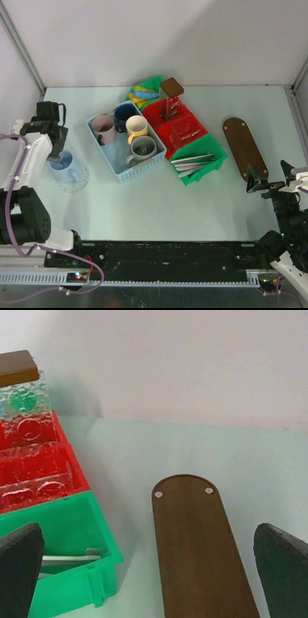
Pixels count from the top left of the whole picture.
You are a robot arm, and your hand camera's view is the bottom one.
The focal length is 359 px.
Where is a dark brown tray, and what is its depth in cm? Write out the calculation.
Location: (203, 571)
Edges: (160, 583), (244, 571)
Size in pixels = sqrt((244 - 160)^2 + (583 - 571)^2) = 85 px
Actual size ≈ 10.2 cm
Distance from the camera = focal length * actual size / size in pixels = 359 * 10.2 / 85 = 43.1 cm
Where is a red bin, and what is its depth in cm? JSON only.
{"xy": [17, 466], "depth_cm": 51.1}
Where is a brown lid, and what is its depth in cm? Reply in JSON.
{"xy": [16, 380], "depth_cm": 49.2}
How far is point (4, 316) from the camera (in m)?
0.670
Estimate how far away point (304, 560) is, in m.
0.102
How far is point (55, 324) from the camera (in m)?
0.668
